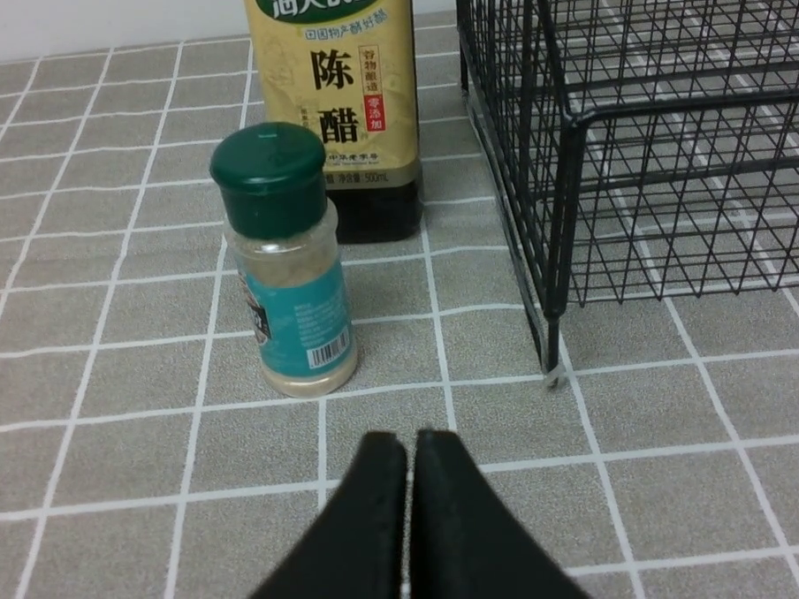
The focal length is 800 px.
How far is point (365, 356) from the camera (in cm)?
31.6
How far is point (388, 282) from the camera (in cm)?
34.9
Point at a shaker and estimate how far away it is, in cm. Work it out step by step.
Location: (286, 258)
Edges: (239, 273), (338, 246)
Size in the image = sqrt((338 - 239)**2 + (273 - 246)**2) = 103 px
True size ~ 3.4 cm
Depth = focal length * true size / size in the image = 800 * 3.4 / 103 = 26.4 cm
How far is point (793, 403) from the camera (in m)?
0.284
